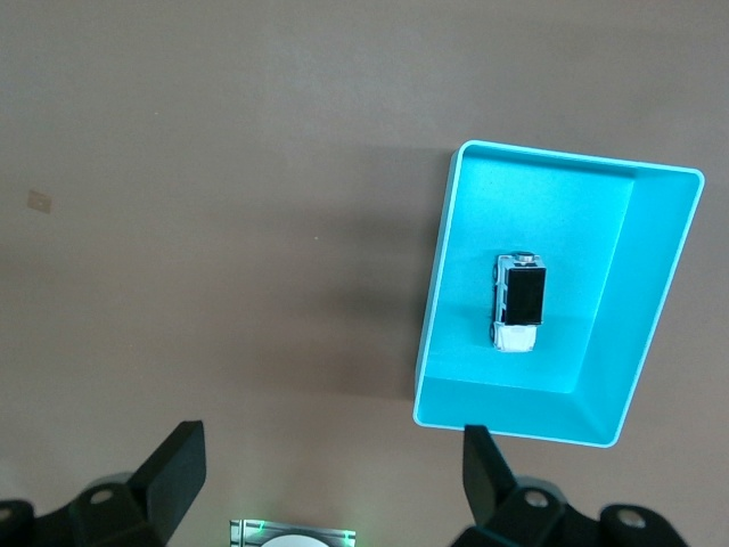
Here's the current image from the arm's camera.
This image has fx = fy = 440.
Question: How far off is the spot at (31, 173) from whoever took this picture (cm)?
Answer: 54.1 cm.

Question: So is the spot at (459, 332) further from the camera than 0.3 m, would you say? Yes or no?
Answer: Yes.

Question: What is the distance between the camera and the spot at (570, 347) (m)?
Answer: 0.582 m.

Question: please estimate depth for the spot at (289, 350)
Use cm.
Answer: 59.7 cm.

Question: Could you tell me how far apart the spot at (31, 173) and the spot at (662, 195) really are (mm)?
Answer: 736 mm.

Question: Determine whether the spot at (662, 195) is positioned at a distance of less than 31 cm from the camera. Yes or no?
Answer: No.

